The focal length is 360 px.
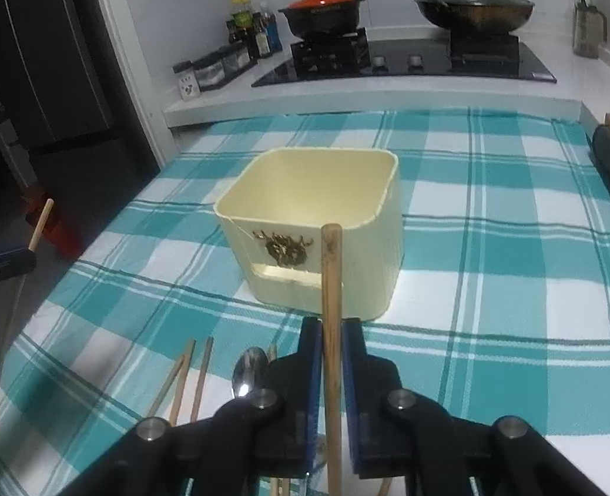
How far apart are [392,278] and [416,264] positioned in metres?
0.051

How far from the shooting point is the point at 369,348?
330 mm

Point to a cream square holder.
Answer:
(313, 229)

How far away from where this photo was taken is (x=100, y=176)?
1118 mm

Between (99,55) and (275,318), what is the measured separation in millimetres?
855

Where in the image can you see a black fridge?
[30, 49]

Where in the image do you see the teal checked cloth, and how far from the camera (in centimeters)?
(512, 295), 32.5 centimeters

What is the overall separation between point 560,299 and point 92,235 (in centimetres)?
172.3

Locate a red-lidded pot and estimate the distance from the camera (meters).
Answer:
(324, 13), 0.800 meters

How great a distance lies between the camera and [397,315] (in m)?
0.350

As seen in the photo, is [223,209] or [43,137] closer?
[223,209]

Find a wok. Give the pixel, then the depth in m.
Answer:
(476, 7), 0.604 m

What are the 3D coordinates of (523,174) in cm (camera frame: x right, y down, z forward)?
(32.5, -10.7, 46.2)

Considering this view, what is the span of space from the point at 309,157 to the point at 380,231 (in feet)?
0.463

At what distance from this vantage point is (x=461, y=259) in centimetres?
37.9

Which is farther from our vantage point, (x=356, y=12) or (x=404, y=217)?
(x=356, y=12)

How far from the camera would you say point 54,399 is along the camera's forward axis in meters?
0.343

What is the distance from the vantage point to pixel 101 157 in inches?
41.01

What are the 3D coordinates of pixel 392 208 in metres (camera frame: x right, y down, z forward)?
(0.080, -0.036, 0.323)

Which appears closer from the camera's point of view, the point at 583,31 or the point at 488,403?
the point at 488,403

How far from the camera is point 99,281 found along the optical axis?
1.639ft

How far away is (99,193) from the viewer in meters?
1.195
